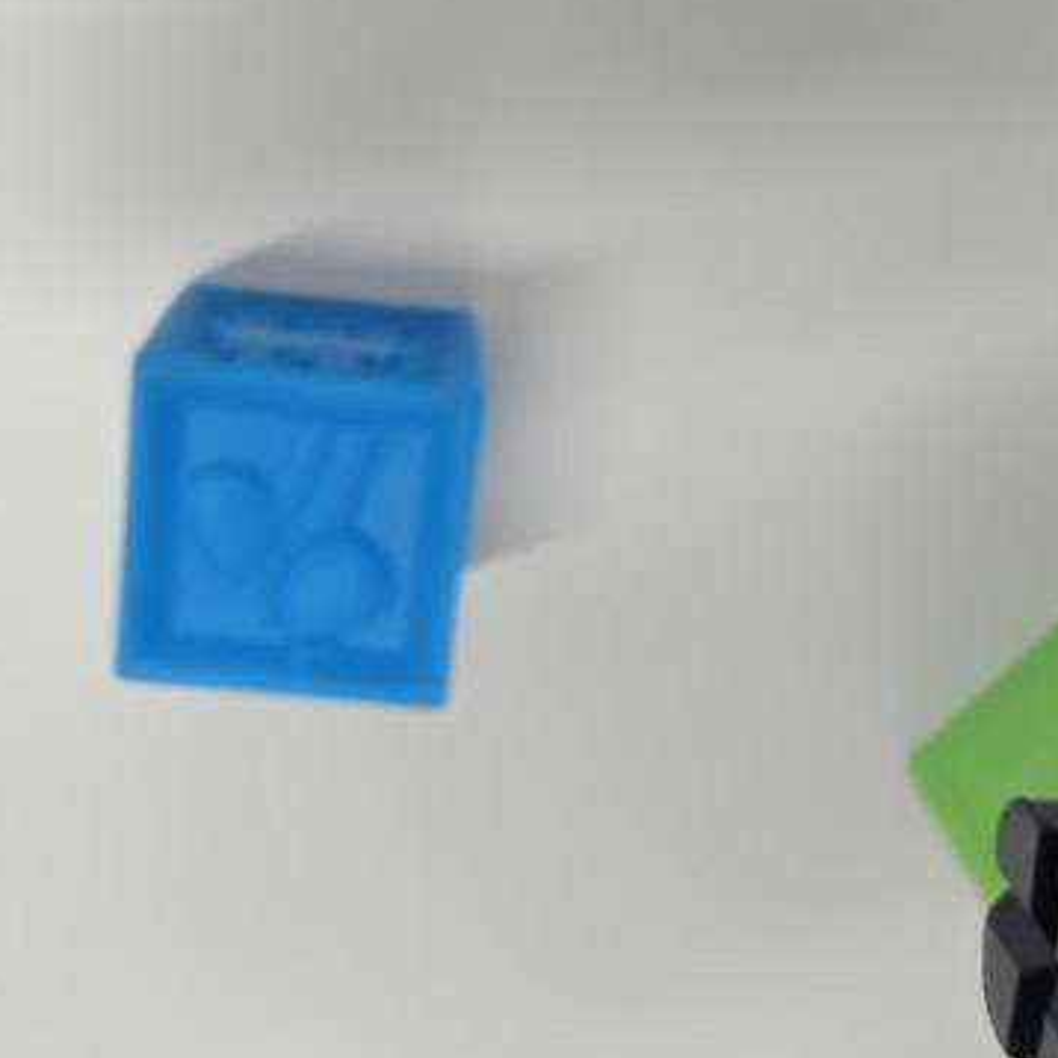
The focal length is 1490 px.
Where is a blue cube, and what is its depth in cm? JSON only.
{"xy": [305, 429], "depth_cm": 22.8}
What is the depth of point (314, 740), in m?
0.299
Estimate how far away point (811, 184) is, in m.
0.264
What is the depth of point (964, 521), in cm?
28.3
